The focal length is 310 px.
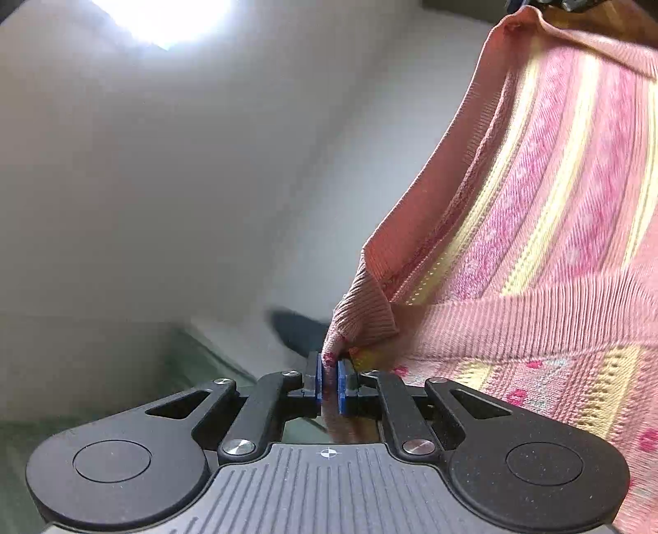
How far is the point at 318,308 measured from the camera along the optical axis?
184.6 cm

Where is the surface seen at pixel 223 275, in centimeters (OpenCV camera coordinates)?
(-61.6, -6.7, 172.7)

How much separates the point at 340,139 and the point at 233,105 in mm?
908

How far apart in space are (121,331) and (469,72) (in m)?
2.801

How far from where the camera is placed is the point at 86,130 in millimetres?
720

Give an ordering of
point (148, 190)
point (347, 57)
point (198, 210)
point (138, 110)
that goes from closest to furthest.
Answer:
point (138, 110), point (148, 190), point (198, 210), point (347, 57)

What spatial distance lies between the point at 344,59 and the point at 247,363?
78.12 inches

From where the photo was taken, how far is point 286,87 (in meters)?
1.450

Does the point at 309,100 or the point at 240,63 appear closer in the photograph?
the point at 240,63

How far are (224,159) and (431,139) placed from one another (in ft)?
4.247

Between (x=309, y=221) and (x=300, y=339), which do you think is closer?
(x=300, y=339)

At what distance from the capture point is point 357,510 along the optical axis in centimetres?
4.7

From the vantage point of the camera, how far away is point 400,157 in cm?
183.7

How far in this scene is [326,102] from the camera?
1.744 m

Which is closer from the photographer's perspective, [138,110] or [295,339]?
[138,110]

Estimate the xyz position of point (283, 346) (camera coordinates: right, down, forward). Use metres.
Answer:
(-0.282, 0.360, 1.834)

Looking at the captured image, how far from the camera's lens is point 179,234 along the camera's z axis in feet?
4.383

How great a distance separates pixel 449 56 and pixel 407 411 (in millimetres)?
2737

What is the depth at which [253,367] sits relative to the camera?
5.219 feet

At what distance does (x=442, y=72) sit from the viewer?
183.6 centimetres

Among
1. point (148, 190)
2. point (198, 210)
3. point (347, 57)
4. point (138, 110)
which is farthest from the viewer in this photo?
point (347, 57)

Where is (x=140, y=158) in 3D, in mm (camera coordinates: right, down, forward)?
(-748, -508, 985)

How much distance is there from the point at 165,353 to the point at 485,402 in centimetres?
178.3
